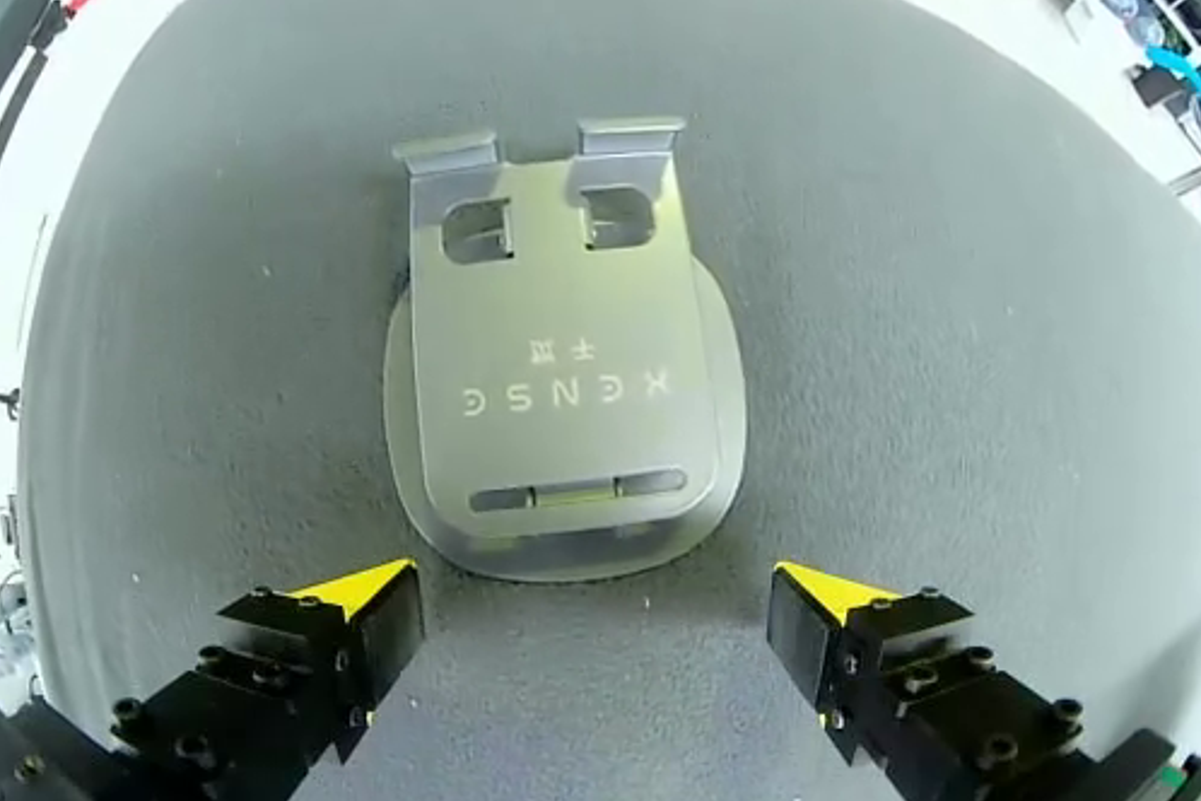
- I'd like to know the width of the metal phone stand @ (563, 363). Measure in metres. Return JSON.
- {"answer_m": 0.084}
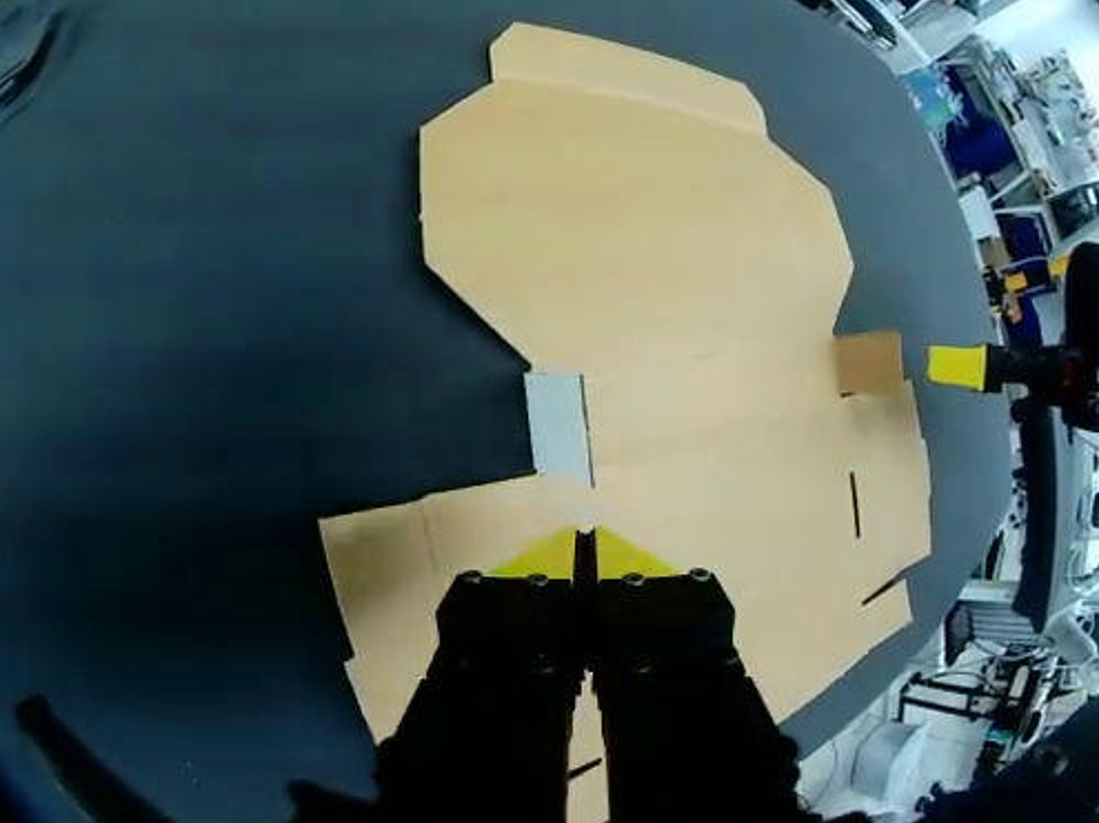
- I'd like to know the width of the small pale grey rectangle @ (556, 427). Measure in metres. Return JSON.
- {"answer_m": 0.021}
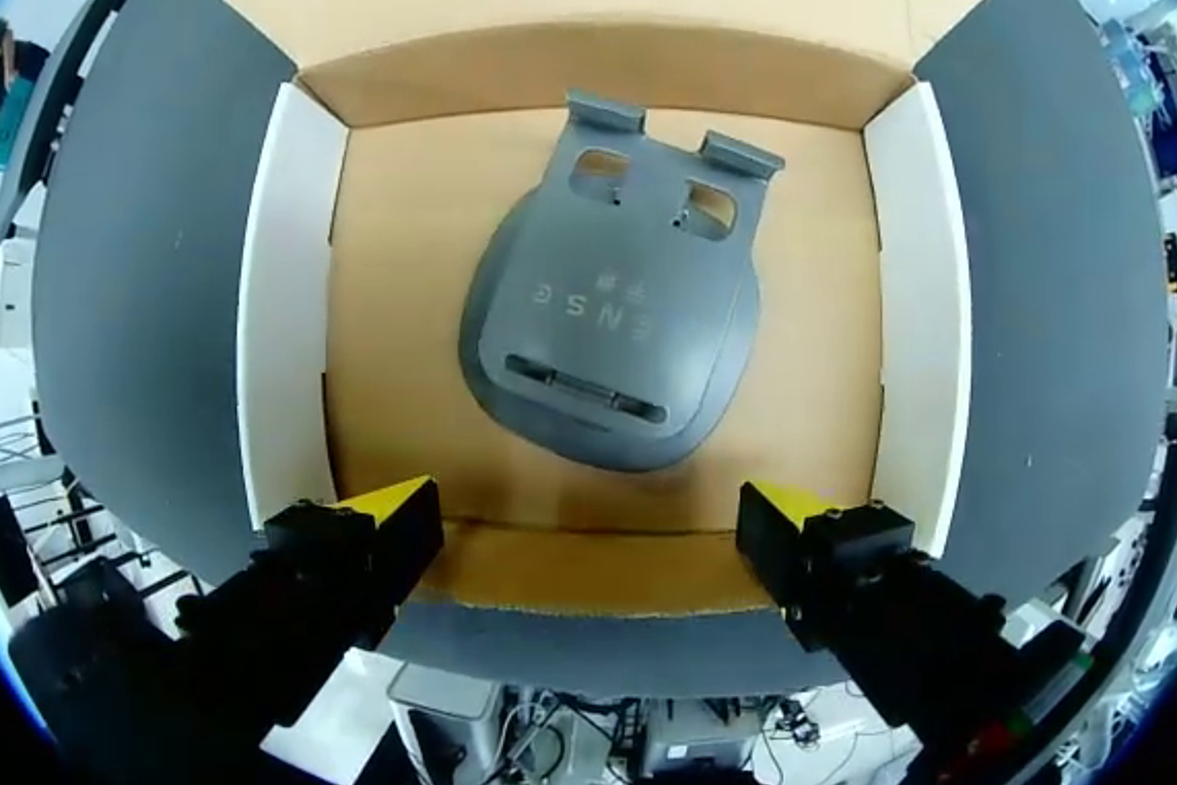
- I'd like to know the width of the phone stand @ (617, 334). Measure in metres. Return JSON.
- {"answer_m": 0.081}
